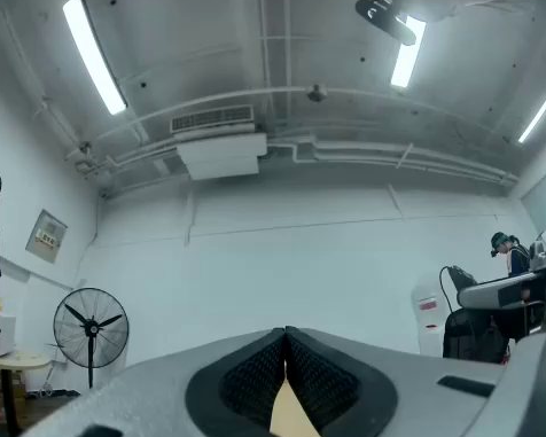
[request] Check whether the distance from the camera to the surface at [390, 337] exceeds 270 centimetres. Return a boolean.
[reply] false
[request] Is distance camera to the surface at [345, 123] smaller than 100 centimetres? Return a boolean.
[reply] false
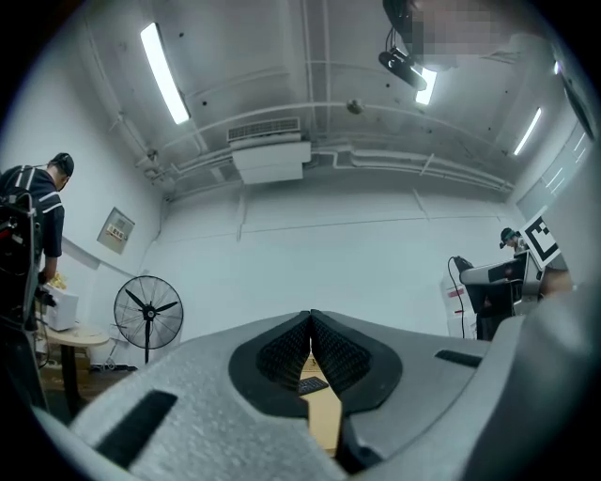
[request] Check whether the distance from the camera to the surface at [267, 152] exceeds 400 centimetres. Return a boolean.
[reply] false
[request] Is distance camera to the surface at [205, 319] smaller than 66 centimetres? Return a boolean.
[reply] false
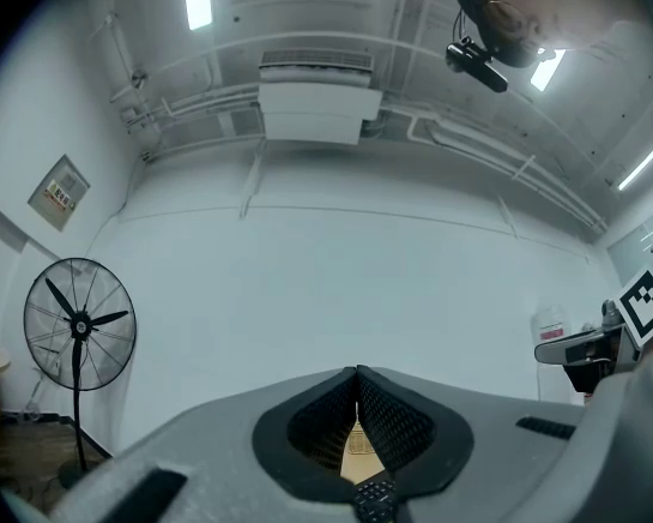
[request] Check whether the distance from the camera to the surface at [403, 244] exceeds 80 centimetres. Return a boolean.
[reply] true
[request] Is distance camera to the surface at [332, 262] smaller than 200 centimetres? Return a boolean.
[reply] true
